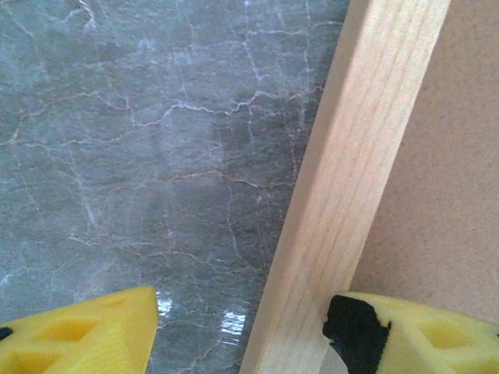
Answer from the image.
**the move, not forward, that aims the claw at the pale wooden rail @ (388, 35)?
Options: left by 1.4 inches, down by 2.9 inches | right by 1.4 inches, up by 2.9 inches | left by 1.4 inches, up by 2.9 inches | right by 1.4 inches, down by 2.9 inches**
right by 1.4 inches, up by 2.9 inches

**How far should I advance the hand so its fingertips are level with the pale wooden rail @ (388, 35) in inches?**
0.7 inches

